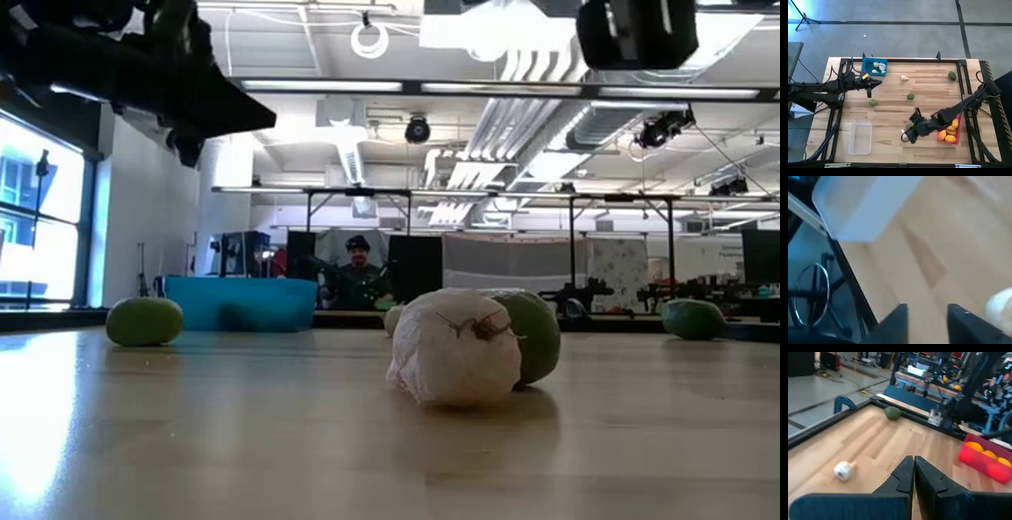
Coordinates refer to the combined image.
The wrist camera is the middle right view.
what is distance of pixel (841, 210) to the camera
(Unit: millimetres) Tell me briefly. -> About 417 millimetres from the camera.
Find the real distance, not the image one, between pixel (823, 211) and pixel (867, 238). (Unit: millimetres) Tell me briefly. -> ~91 millimetres
How much distance separates the camera from pixel (867, 238) in millimetres? Tell me briefly. -> Roughly 370 millimetres.
